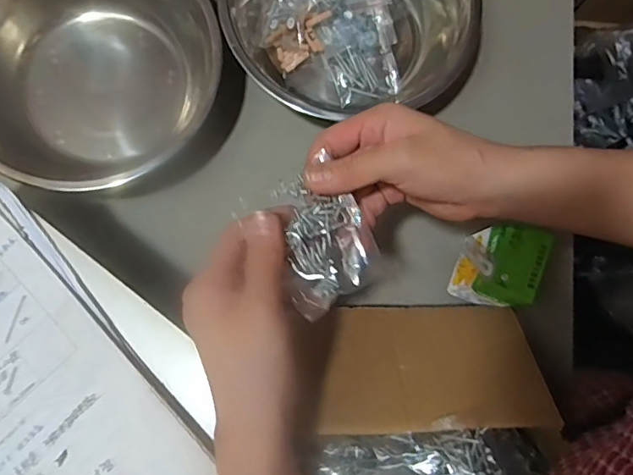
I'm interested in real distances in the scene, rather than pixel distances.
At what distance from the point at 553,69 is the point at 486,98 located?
0.076 metres

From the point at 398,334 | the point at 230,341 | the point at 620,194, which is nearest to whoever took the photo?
the point at 230,341

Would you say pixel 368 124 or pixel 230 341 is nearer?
pixel 230 341

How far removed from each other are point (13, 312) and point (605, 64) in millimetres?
626

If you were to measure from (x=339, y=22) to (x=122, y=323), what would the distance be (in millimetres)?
375

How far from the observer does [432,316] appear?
454 mm

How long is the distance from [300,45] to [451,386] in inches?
14.28

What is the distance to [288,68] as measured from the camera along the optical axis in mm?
541

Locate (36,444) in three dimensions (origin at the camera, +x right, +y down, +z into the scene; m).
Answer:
(-0.190, 0.141, 0.342)

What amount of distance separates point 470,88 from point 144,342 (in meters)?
0.446

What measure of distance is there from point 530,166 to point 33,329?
13.88 inches

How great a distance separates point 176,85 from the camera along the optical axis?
21.28 inches

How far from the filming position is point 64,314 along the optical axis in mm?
355

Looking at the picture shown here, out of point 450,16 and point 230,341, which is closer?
point 230,341

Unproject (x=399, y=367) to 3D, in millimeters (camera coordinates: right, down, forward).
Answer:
(68, 108, 414)

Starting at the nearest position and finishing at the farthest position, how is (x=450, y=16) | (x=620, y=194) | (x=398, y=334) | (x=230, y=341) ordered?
1. (x=230, y=341)
2. (x=620, y=194)
3. (x=398, y=334)
4. (x=450, y=16)

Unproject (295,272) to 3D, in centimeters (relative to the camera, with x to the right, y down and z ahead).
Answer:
(-1.3, 2.2, 32.2)

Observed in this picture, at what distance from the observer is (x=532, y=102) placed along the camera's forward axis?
0.558 meters

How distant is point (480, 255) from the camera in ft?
1.504

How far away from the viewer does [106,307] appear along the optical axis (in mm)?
363

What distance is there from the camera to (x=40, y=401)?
13.72 inches

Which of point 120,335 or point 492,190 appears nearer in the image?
point 492,190

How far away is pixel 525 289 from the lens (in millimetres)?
417
